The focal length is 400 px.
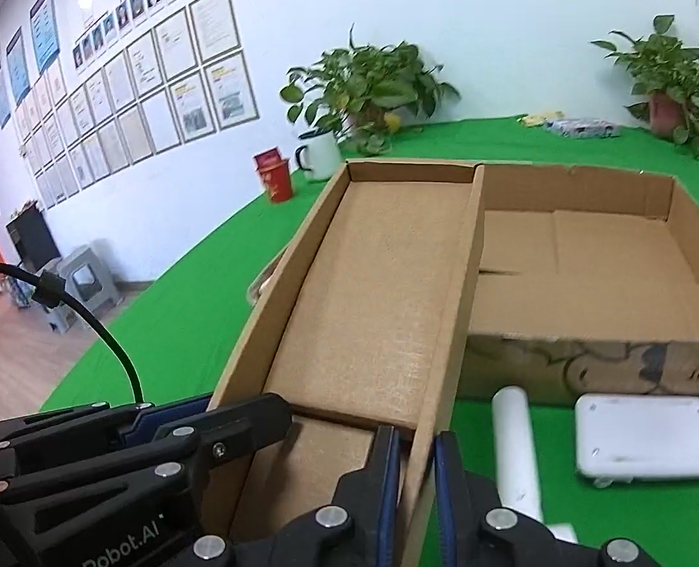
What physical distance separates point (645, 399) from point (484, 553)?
22.4 cm

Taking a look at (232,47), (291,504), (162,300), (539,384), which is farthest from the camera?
(232,47)

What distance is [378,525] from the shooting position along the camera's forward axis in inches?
2.85

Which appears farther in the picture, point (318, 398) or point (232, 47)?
point (232, 47)

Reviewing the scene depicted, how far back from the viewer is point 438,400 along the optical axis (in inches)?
4.51

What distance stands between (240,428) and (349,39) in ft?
4.609

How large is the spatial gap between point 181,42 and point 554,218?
67.98 inches

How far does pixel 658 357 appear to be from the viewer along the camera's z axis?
0.619ft

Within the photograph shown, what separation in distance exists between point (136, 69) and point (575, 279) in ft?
6.883

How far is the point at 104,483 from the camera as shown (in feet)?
0.249

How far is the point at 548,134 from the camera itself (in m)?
0.905

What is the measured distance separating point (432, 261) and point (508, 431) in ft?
0.406

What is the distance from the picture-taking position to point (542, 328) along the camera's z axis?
1.033ft

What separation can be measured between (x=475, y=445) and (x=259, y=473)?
16.5 cm

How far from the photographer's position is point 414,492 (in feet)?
0.321

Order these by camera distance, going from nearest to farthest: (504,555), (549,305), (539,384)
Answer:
(504,555)
(539,384)
(549,305)

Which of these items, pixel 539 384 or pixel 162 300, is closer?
pixel 539 384

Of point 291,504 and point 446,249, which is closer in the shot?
point 291,504

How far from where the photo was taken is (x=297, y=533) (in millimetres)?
67

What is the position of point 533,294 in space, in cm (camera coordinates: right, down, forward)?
(17.9, 0.8, 35.5)

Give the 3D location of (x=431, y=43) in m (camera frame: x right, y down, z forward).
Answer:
(0.228, -0.797, 1.103)

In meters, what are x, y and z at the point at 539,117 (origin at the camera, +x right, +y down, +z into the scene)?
(0.548, -0.527, 1.026)

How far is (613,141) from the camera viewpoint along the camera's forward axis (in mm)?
814
